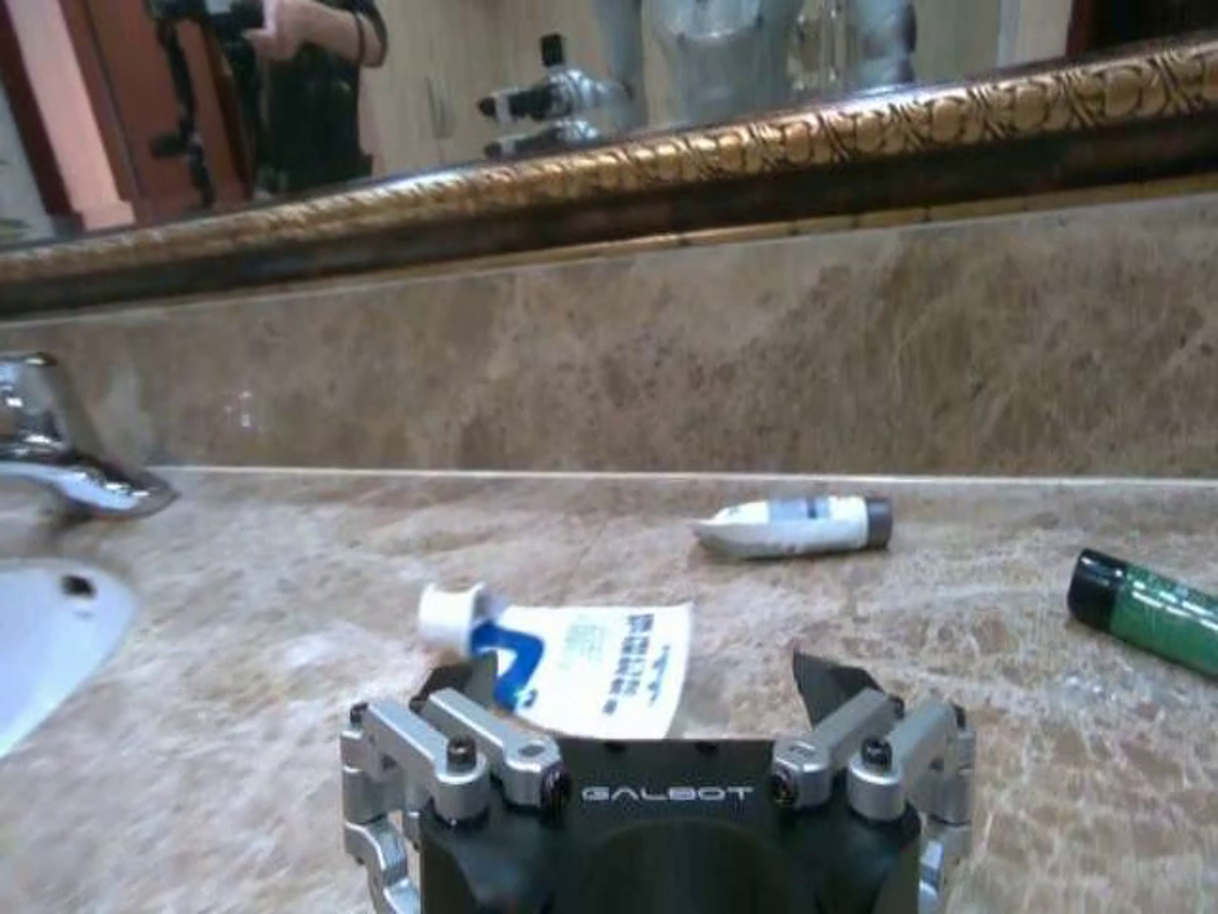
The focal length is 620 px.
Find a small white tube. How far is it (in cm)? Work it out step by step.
Pixel: (790, 522)
Endpoints: (695, 534), (891, 520)
Size in the image = sqrt((891 - 695)**2 + (534 - 520)**2) = 196 px
Physical size ~ 10.8 cm
Depth = focal length * physical size / size in the image = 620 * 10.8 / 196 = 34.2 cm
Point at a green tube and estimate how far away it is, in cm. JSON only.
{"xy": [1142, 604], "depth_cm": 25.8}
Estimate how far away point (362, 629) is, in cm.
36.3
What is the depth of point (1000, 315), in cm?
35.9
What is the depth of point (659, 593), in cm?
35.0
